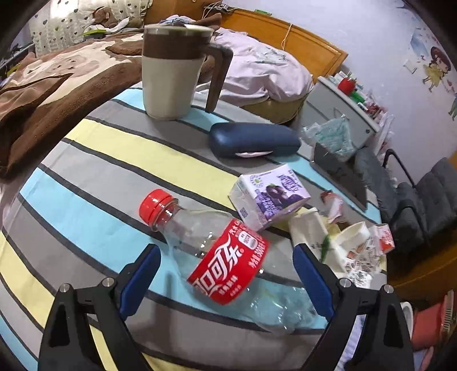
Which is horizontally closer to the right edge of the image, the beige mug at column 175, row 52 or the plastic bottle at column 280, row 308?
the plastic bottle
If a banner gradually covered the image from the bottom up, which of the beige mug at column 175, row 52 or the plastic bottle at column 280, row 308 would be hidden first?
the plastic bottle
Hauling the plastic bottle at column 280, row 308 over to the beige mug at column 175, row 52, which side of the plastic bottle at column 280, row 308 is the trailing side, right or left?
right
